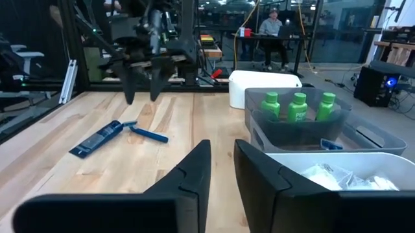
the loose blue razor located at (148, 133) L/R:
left
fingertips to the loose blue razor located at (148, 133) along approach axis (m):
0.31
